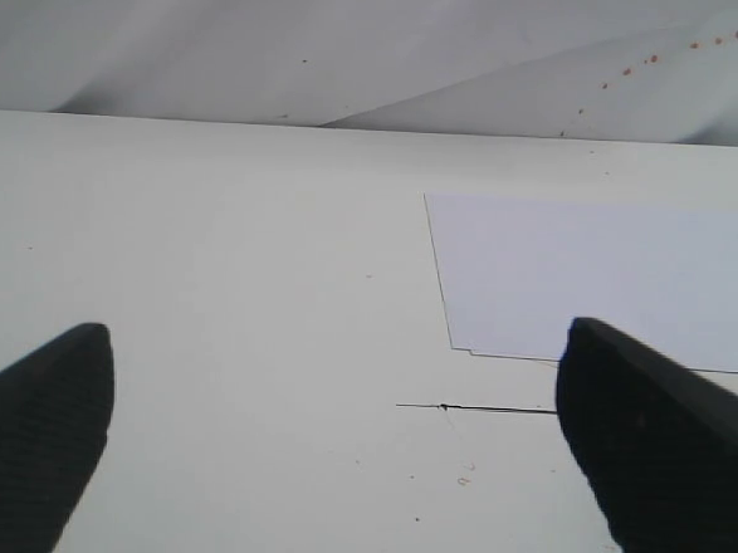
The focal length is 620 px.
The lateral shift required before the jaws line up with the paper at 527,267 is 6 inches right.
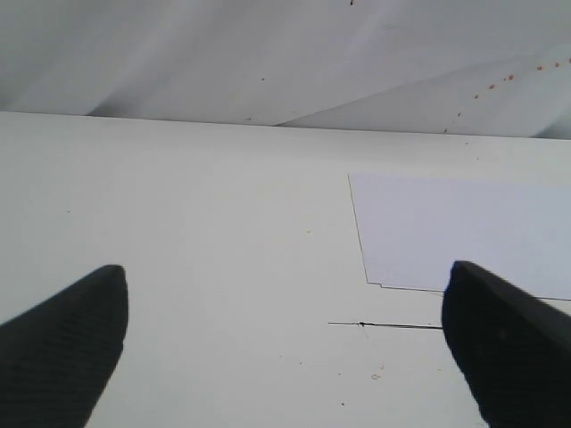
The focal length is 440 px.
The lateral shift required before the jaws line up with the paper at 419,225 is 6 inches right.
